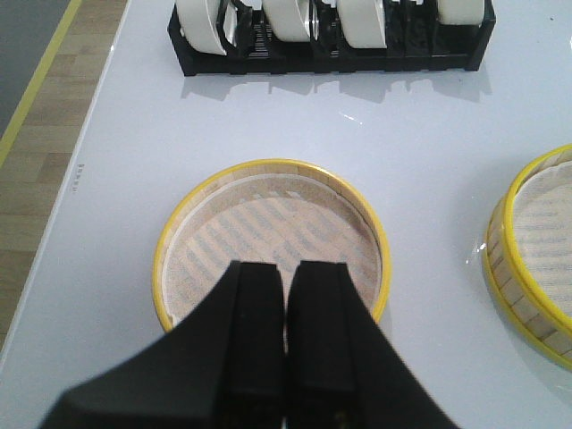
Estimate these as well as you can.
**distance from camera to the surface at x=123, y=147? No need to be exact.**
57 cm

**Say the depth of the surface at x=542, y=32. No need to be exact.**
61 cm

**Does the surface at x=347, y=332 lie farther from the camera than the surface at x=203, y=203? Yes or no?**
No

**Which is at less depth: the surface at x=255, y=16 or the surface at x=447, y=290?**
The surface at x=447, y=290

